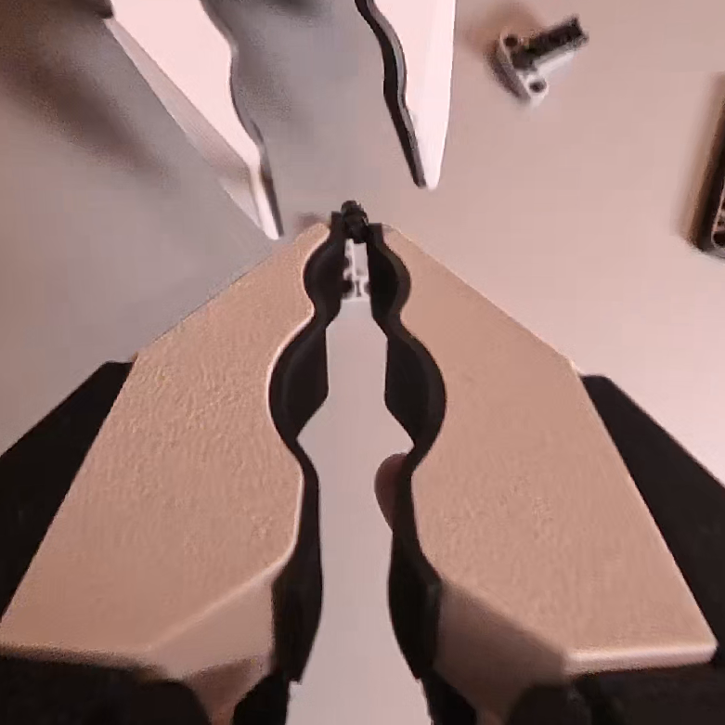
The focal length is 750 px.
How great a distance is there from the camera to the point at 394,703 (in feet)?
0.727

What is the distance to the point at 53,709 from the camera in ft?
0.204

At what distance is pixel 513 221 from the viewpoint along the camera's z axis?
0.748ft

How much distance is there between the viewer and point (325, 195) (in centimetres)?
22.5

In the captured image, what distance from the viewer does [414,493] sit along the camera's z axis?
80 mm

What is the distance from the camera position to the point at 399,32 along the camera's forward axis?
0.535 feet

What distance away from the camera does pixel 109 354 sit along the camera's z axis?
0.724ft

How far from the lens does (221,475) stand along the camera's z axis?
0.081m
